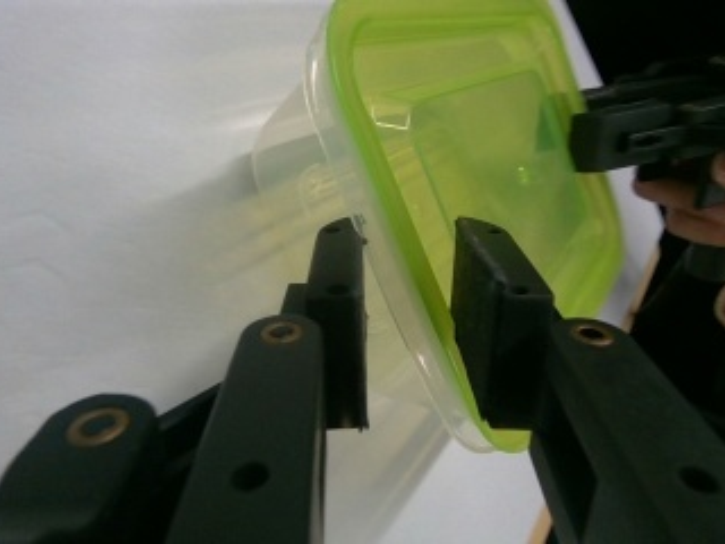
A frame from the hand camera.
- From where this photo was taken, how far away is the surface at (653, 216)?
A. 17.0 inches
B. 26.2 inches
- A
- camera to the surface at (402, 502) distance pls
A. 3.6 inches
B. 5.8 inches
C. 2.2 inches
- B
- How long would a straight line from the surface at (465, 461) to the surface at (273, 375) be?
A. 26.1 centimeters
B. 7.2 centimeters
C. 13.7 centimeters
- C
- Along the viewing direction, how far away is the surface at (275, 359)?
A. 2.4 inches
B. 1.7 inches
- A
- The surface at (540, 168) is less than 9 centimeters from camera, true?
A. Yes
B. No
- B
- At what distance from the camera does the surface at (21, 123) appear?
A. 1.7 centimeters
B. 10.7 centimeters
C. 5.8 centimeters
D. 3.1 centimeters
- B
